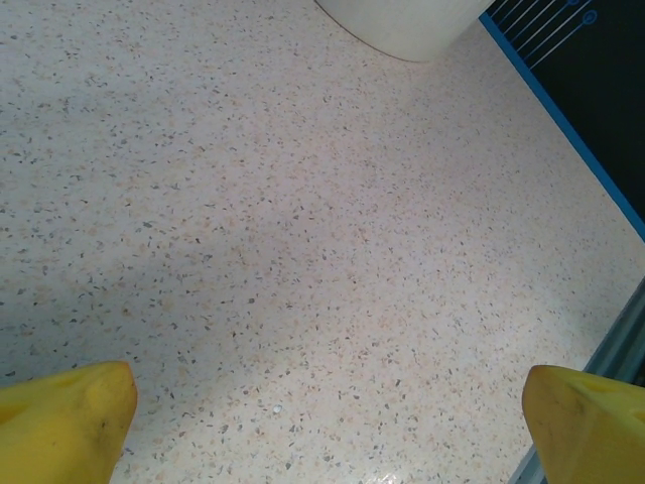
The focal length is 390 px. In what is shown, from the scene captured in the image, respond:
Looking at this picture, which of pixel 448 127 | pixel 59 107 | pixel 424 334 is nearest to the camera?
pixel 59 107

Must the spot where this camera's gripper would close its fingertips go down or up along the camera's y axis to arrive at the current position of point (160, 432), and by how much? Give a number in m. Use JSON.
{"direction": "down", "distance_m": 0.056}

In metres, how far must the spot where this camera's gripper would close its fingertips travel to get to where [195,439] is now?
0.132

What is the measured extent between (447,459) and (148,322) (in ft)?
0.662

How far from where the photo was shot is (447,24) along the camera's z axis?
1.302ft

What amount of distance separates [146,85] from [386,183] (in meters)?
0.196

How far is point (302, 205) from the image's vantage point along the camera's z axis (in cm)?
28.3

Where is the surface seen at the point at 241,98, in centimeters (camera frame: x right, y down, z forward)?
(-6.2, -11.0, 30.0)

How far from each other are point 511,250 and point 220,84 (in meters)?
0.301

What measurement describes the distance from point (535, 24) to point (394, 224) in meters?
0.504

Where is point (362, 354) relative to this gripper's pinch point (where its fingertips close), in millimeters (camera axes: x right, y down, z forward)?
(24, 39, 160)

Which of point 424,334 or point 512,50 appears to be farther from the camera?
point 512,50

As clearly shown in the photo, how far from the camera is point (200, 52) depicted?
0.985 feet

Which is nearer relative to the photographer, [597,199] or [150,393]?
[150,393]

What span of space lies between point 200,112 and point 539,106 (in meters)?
0.500

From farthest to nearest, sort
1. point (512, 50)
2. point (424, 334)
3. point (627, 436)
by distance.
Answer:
point (512, 50) > point (424, 334) > point (627, 436)

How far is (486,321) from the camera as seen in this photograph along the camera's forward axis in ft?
1.047

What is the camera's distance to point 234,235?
248mm

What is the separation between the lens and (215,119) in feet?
0.917

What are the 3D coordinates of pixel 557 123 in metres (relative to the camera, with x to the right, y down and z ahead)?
(0.351, -0.176, 0.579)

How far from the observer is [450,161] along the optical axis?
39.3 cm

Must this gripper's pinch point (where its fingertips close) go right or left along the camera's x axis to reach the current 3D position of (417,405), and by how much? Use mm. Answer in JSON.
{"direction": "right", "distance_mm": 61}

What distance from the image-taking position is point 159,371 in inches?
7.71

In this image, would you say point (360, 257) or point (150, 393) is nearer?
point (150, 393)

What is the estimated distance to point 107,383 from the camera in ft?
0.271

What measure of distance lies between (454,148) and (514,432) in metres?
0.265

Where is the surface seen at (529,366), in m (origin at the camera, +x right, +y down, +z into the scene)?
(0.170, 0.103, 0.319)
